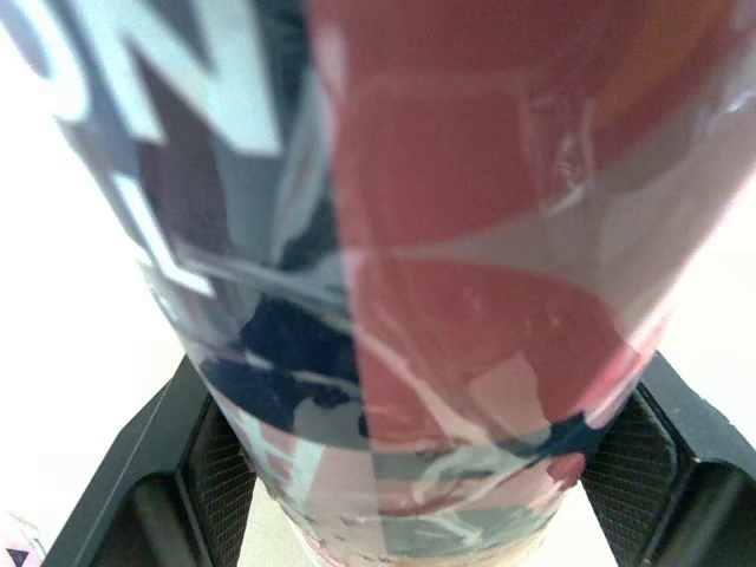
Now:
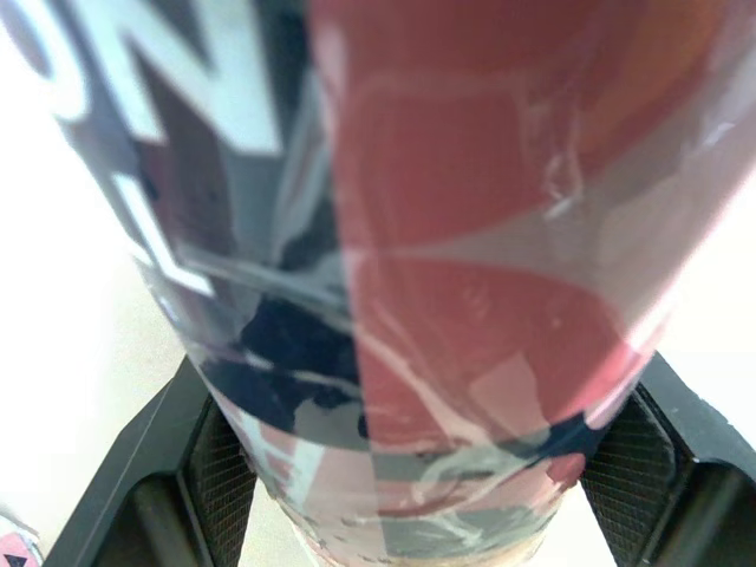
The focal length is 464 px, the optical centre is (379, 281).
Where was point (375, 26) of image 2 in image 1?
moved
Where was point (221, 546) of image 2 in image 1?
on the gripper
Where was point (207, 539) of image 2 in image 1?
on the gripper
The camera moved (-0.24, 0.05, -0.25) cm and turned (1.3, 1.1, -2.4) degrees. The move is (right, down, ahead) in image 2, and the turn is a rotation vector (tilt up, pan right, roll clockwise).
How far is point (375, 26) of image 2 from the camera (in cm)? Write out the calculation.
In image 1: it moved, so can't triangulate
Depth ≈ 3.1 cm
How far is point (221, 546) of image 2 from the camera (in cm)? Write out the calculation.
In image 1: it moves with the camera, so can't triangulate
Depth ≈ 6.8 cm
